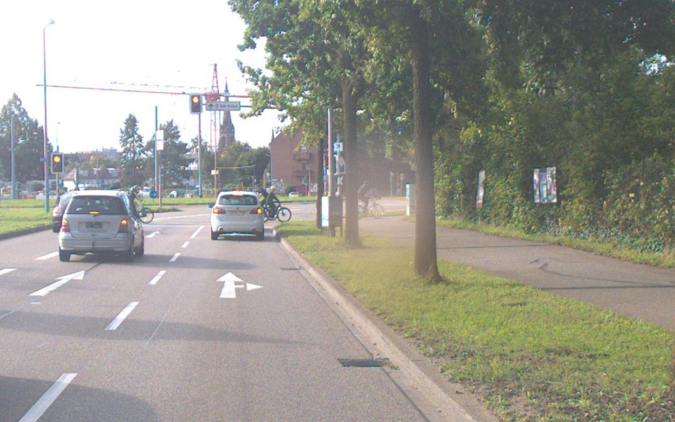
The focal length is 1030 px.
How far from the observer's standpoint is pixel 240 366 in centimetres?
955

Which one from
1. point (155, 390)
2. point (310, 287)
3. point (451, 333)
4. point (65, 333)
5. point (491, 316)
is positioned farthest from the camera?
point (310, 287)

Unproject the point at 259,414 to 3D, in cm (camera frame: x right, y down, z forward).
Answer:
(-56, 138, 738)

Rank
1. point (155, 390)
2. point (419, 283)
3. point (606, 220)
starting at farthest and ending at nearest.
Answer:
point (606, 220) > point (419, 283) > point (155, 390)

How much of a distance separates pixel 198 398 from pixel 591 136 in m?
18.1

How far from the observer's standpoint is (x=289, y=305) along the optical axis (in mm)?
15167

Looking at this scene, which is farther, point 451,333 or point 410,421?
point 451,333

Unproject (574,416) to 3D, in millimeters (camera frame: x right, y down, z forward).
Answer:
(1439, 1194, 6436)

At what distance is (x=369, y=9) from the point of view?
53.2 feet

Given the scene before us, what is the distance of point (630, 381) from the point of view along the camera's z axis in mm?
8024

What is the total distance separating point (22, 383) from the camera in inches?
334

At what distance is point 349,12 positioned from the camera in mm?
15786

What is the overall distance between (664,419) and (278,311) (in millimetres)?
8204

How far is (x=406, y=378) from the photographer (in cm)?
910

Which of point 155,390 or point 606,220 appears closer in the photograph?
point 155,390

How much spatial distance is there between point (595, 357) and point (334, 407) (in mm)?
2674

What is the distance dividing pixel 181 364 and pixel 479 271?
33.3 ft

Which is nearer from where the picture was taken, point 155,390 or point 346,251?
point 155,390

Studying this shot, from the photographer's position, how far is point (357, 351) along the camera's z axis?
10.7 metres

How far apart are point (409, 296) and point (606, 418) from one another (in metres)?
7.73

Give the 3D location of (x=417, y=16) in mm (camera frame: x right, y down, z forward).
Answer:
(1271, -2935, 16515)

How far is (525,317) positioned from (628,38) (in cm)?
540

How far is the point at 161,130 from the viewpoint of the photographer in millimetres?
65772
